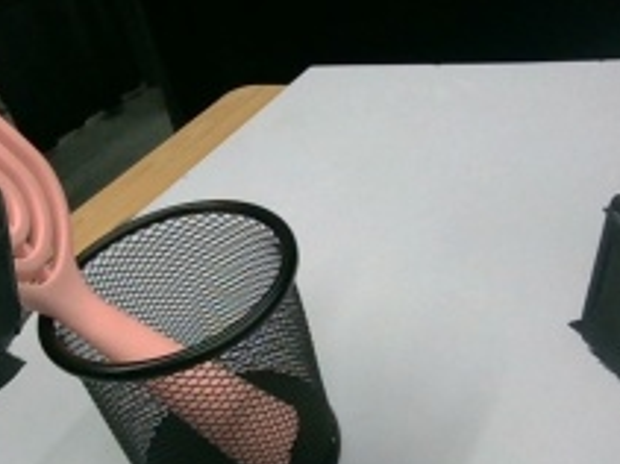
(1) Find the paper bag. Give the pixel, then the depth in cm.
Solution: I can't answer that: there isn't a paper bag in the photo.
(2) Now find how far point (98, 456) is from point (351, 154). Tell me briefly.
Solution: About 26.9 cm, straight-line.
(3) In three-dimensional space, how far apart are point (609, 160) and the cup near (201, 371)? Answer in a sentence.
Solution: My estimate is 29.9 cm.
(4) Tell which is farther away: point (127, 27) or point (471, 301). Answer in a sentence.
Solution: The farther one is point (127, 27).
